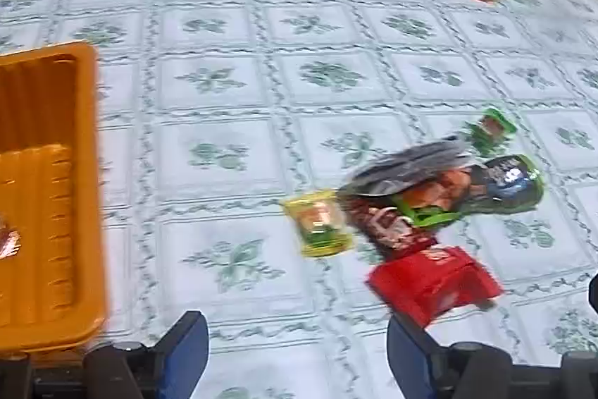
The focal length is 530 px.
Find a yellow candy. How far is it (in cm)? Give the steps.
Location: (317, 225)
Opposite edges: (298, 232), (343, 212)
Span in pixels = sqrt((343 - 298)^2 + (232 - 212)^2) = 49 px
Physical span ≈ 3.1 cm
Depth = focal length * physical span / span in pixels = 530 * 3.1 / 49 = 33.5 cm
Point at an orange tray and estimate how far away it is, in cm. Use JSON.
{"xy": [81, 144], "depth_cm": 26.1}
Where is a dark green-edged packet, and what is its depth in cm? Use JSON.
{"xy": [496, 186], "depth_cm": 33.7}
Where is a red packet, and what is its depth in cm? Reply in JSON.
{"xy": [430, 281], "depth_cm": 27.6}
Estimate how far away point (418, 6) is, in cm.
53.9
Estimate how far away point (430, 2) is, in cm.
54.9
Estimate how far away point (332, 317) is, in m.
0.282
